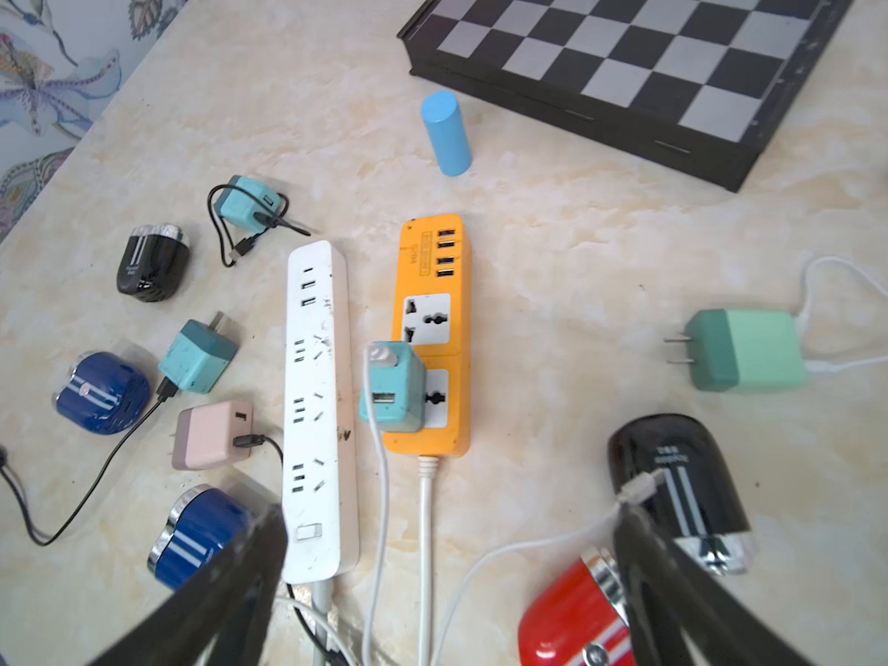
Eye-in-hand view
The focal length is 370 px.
If I tell the robot to shift its gripper leftward in the camera frame, will that help it reach the white power strip seen at (318,414)?
yes
If the picture were mirrored top-to-bottom, would the white power strip seen at (318,414) then sit nearer the bottom edge than the orange power strip seen at (433,287)?
no
If the robot collected items in top-down order as shown in the photo, which of the orange power strip seen at (433,287) or the white power strip seen at (318,414) would be collected earlier?
the orange power strip
